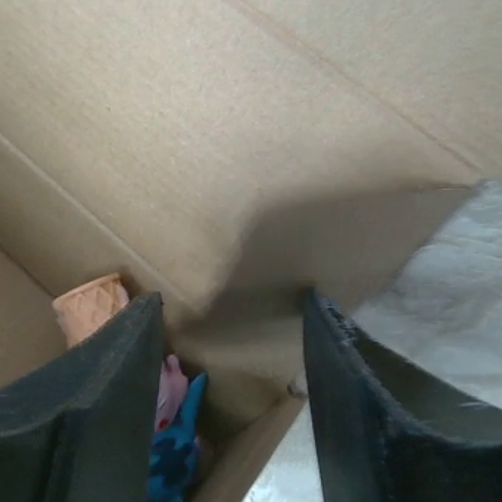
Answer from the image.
Toward the box located at 214,89 in the image: is the small toy ice-cream cone moved up or down?
Answer: up
Compared with the small toy ice-cream cone, is the box located at 214,89 further right or left in the photo?
Answer: right
Does a 8 cm forward stroke of the gripper carry the fingertips past the box located at 214,89?
Answer: yes
